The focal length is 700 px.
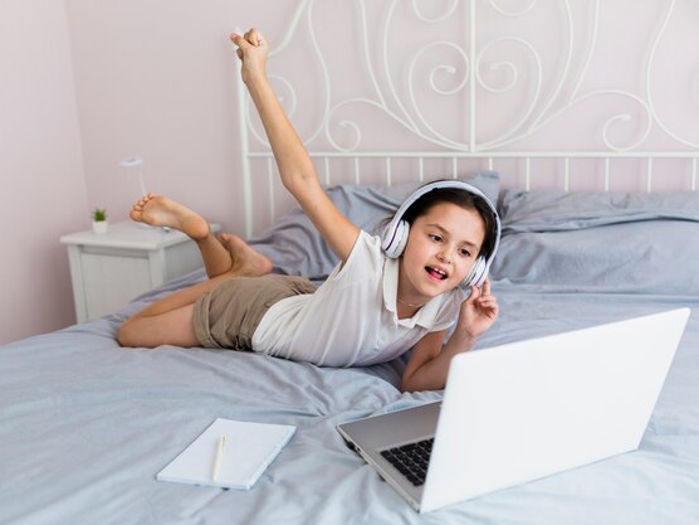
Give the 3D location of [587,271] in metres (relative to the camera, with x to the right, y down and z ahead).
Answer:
(0.63, 0.02, 1.86)

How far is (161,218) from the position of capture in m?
1.86

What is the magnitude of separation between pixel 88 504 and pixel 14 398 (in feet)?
1.47

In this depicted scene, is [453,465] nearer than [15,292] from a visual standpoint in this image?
Yes

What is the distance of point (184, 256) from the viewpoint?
2.62 metres

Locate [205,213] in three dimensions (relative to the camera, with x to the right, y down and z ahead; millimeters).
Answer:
(-593, -202, 2861)

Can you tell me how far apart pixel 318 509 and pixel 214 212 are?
210 centimetres

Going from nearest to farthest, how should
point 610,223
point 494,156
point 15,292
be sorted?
point 610,223
point 494,156
point 15,292

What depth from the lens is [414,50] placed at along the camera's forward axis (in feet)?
7.85

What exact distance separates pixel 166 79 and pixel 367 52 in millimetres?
887

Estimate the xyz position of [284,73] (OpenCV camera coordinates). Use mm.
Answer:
(-243, -708, 2616)

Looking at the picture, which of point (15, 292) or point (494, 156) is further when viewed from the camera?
point (15, 292)

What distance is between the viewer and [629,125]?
2.21m

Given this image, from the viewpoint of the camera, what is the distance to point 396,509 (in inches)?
34.5

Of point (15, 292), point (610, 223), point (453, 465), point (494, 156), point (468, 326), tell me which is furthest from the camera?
point (15, 292)

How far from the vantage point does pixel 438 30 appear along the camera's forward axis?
7.70ft

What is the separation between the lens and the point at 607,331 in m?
0.82

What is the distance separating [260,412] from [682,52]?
1708mm

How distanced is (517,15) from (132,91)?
1.59 m

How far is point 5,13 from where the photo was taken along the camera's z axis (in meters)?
2.64

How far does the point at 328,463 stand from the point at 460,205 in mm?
560

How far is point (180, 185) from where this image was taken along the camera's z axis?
2.88 m
